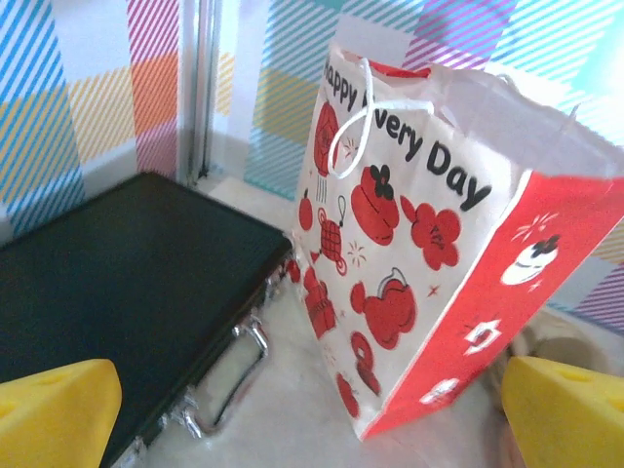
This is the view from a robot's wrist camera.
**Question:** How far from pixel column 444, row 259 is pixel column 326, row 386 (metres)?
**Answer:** It's about 0.200 m.

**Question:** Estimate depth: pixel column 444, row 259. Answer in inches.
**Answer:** The camera is 8.5 in from pixel column 444, row 259.

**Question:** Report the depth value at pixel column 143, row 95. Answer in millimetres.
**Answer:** Estimated at 454 mm.

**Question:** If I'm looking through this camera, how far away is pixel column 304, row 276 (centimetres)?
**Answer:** The depth is 39.6 cm.

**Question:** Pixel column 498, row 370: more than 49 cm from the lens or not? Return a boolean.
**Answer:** False

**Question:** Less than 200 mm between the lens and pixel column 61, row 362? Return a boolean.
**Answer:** False

